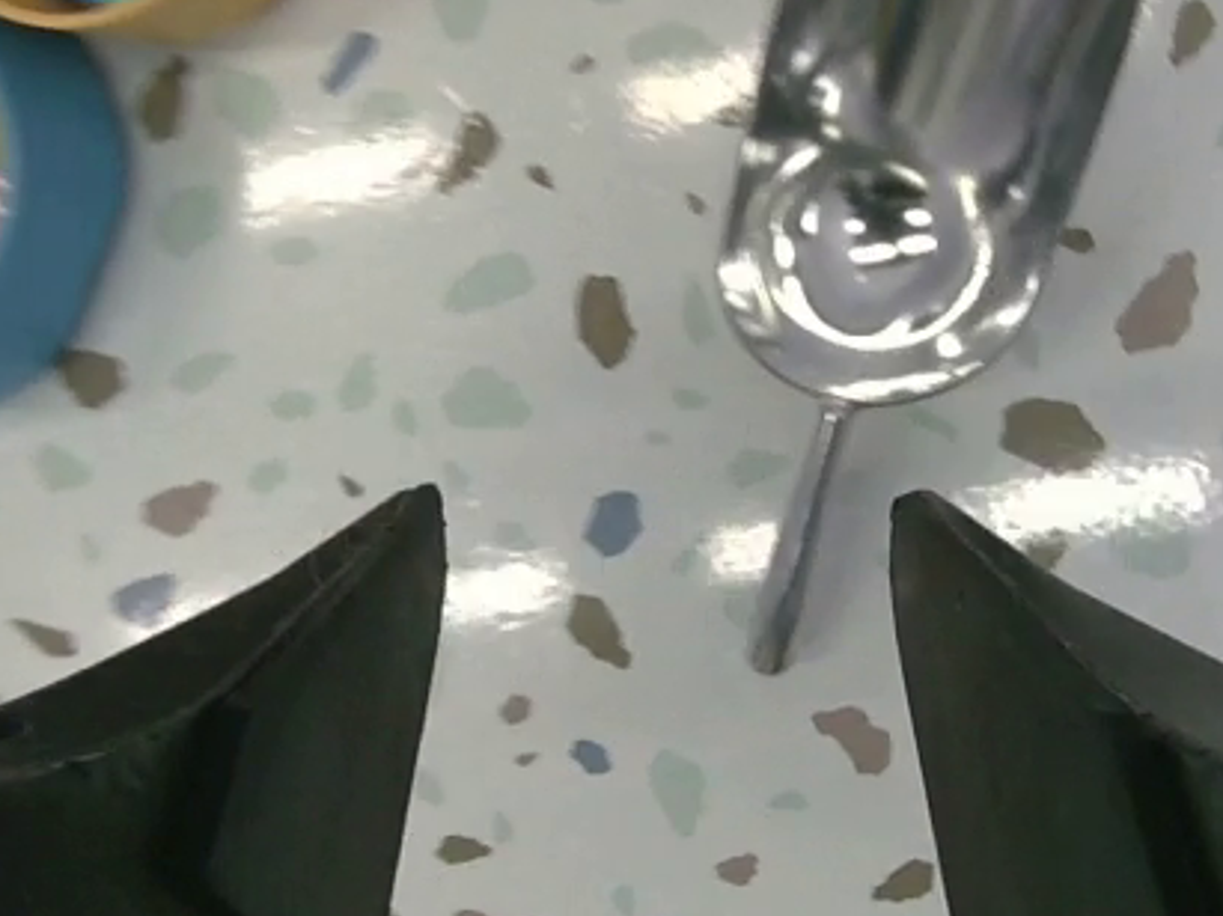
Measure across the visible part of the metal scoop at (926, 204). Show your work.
Actual size ≈ 5.8 cm
Endpoints: (742, 145), (1054, 245)
Apparent size = sqrt((1054 - 742)^2 + (245 - 145)^2) = 328 px
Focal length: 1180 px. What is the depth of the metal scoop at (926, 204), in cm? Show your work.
Distance = focal length * actual size / apparent size = 1180 * 5.8 / 328 = 20.9 cm
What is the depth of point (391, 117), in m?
0.260
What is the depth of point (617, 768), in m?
0.273
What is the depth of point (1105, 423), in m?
0.243
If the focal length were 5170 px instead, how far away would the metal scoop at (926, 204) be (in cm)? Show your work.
Distance = focal length * actual size / apparent size = 5170 * 5.8 / 328 = 91.4 cm
